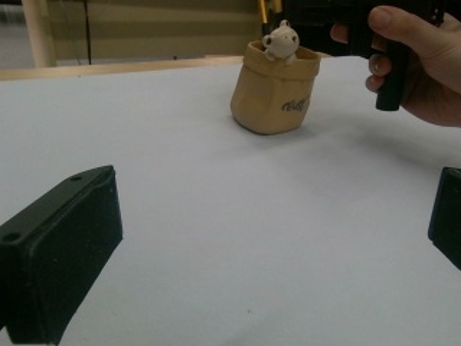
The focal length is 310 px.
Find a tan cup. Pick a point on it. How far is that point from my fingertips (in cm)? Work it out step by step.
Where the fingertips would meet: at (269, 178), depth ≈ 11.2 cm
Tan cup: at (270, 98), depth ≈ 29.9 cm
Ahead = object depth - fingertip depth = 29.9 - 11.2 = 18.7 cm
Right of the fingertips ≈ 1.8 cm
Down from the fingertips ≈ -7.3 cm
Distance = sqrt(ahead^2 + right^2 + down^2) = sqrt(18.7^2 + 1.8^2 + (-7.3)^2) = 20.2 cm
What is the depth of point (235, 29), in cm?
185.6
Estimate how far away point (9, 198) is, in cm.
19.6
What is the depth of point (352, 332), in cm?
15.9
